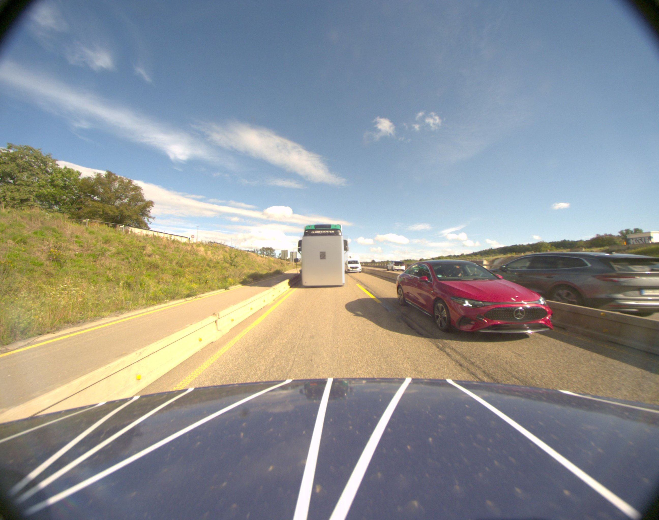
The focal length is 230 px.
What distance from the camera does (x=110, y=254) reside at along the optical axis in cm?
1320

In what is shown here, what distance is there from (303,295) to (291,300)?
1499 mm

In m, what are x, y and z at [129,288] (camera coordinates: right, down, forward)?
(-9.16, 1.17, 10.53)

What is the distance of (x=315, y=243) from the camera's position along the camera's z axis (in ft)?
48.7

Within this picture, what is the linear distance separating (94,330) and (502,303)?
995 cm

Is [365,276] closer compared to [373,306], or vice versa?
[373,306]

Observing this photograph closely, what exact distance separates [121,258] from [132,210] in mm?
34509

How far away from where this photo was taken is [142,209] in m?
42.0

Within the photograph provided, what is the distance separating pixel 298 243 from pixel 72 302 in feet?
29.6

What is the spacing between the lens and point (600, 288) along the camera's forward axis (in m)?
4.89

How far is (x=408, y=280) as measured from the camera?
21.3 feet

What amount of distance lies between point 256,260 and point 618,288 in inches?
1647

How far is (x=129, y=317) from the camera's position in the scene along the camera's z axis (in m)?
7.15

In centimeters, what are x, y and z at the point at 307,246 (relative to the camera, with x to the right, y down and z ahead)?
(-144, -97, 1419)

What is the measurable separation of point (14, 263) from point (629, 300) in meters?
17.8

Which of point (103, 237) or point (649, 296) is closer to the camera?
point (649, 296)

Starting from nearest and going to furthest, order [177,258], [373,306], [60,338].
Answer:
[60,338] < [373,306] < [177,258]

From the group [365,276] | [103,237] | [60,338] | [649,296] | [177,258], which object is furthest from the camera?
[365,276]

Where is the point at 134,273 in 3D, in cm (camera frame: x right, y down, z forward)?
(-1022, 57, 1206)

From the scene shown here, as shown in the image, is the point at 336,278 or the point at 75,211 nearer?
the point at 336,278

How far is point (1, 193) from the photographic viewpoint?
35021 millimetres

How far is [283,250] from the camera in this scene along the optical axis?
44.6 meters

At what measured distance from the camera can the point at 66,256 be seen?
32.2 ft
